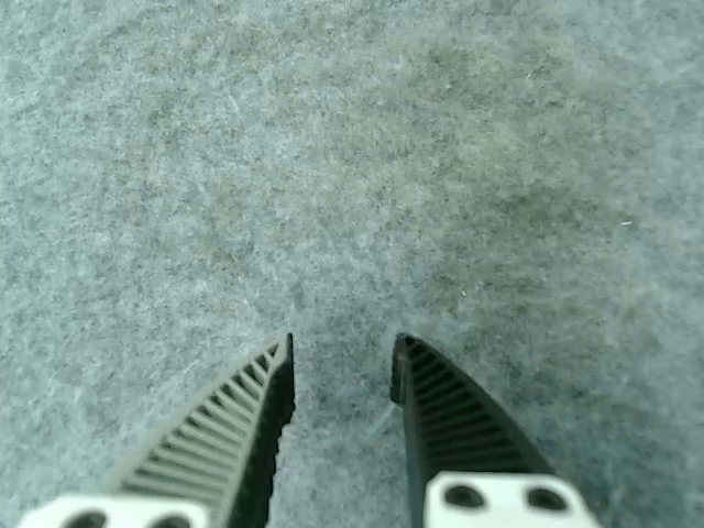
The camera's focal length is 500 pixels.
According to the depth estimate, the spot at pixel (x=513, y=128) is 165mm from the camera.
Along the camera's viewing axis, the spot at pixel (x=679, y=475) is 132mm out.
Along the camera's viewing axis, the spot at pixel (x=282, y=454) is 145mm out.
